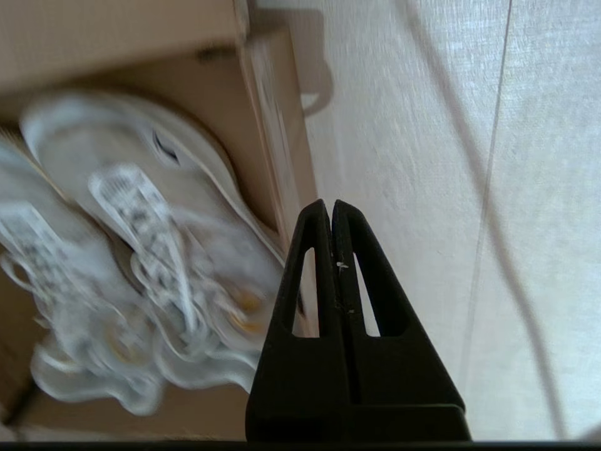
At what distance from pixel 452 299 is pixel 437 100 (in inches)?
7.75

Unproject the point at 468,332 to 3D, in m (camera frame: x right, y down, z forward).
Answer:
(0.172, 0.110, 0.411)

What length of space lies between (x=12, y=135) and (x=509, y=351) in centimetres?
49.3

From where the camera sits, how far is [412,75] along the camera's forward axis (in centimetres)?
28.0

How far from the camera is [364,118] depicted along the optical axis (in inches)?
11.86

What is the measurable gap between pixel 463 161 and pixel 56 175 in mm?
302

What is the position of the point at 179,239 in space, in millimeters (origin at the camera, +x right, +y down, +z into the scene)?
(-91, 11, 302)

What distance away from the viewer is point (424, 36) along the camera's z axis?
26.6 cm

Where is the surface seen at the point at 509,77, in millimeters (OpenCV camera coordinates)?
(142, -100, 273)

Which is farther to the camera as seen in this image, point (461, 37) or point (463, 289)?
point (463, 289)

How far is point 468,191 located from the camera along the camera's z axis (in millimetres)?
325

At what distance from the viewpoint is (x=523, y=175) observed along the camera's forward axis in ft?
1.022

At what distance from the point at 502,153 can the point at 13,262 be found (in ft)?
1.396

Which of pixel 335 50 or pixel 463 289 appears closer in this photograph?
pixel 335 50

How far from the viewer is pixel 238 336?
1.023 ft

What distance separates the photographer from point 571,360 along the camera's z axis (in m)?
0.415

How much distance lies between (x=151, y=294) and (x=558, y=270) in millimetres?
351

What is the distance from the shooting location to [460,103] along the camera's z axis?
28.7 centimetres

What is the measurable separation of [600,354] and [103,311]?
0.477 meters

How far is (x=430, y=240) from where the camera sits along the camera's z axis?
1.164 feet
